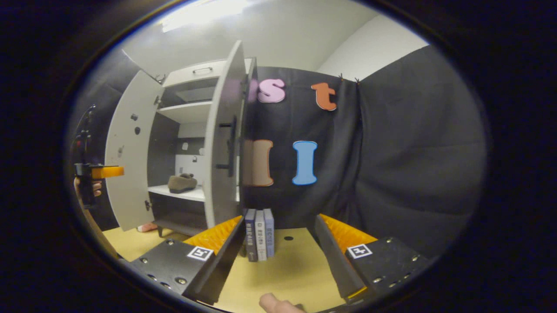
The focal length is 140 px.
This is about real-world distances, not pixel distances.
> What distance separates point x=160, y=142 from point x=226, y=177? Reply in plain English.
The actual distance between point x=160, y=142 and point x=226, y=177 is close to 59 cm.
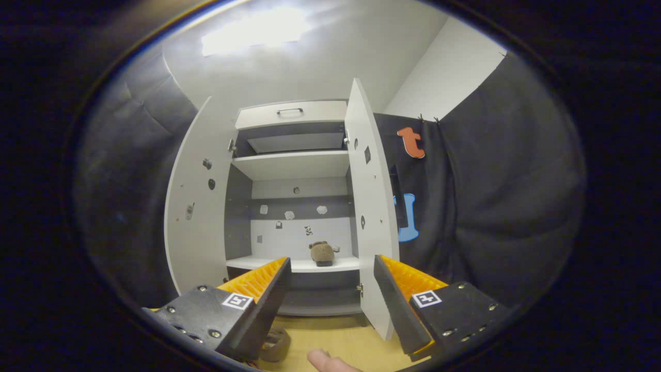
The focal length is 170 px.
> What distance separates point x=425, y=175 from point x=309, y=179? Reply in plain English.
The actual distance between point x=425, y=175 and point x=309, y=179 is close to 74 cm.
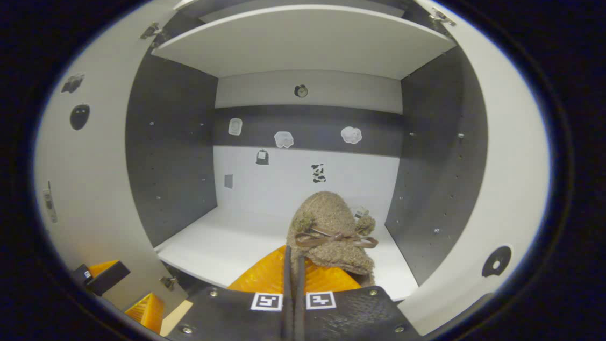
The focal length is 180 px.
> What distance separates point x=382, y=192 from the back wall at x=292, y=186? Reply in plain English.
The actual distance between point x=382, y=192 and the back wall at x=292, y=186 is close to 24 cm.
